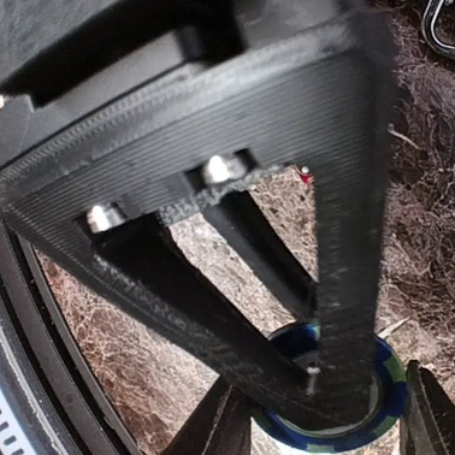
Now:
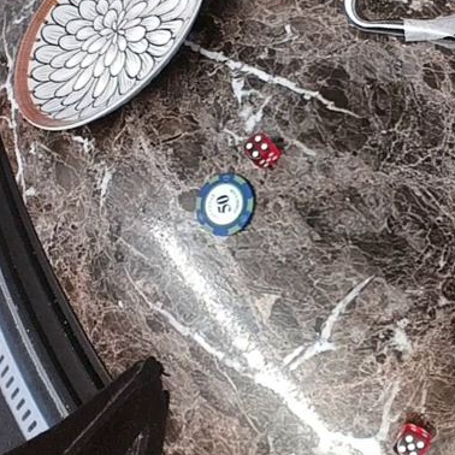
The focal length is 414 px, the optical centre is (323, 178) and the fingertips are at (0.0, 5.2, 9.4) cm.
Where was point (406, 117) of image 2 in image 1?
out of view
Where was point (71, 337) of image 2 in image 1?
[50, 327]
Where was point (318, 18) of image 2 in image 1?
[386, 23]
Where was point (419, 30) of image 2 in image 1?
out of view
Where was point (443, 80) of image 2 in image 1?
out of view
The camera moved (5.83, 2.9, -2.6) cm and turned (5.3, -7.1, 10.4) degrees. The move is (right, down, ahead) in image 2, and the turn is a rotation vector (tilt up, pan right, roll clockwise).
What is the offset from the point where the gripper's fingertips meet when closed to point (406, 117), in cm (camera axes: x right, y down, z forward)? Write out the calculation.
Match in image 1: out of view, so can't triangulate
Depth by eye ≈ 24.5 cm
Right of the camera = (x - centre x) × depth / focal length = (406 - 323) × 24.5 / 414 = 4.9 cm
Down from the camera = (y - centre y) × depth / focal length = (117 - 178) × 24.5 / 414 = -3.6 cm
From the fingertips = (right, down, depth) - fingertips = (4.9, -3.6, 24.5) - (0.0, 5.2, 9.4) = (4.9, -8.8, 15.1) cm
Is that point where the fingertips would close? no
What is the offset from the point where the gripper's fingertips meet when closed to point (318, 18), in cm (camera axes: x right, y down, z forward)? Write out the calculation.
Match in image 1: (386, 23)
Lens distortion: large, but it mostly cancels out here
With the camera's turn undone = (386, 23) rotated by (-5.3, 7.1, -10.4) degrees = (411, 49)
Disparity in x = 411 - 318 = 93 px
Pixels from centre = 411 - 323 = 88 px
Depth = (focal length × move right - pixels from centre × move ahead) / disparity = (414 × 5.83 - 88 × (-2.6)) / 93 = (2413.62 - (-228.8)) / 93 = 2642.42 / 93 = 28.4 cm
Right of the camera ≈ -0.4 cm
Down from the camera ≈ -11.6 cm
From the fingertips = (right, down, depth) - fingertips = (-0.4, -11.6, 28.4) - (0.0, 5.2, 9.4) = (-0.4, -16.8, 19.0) cm
Is that point where the fingertips would close? no
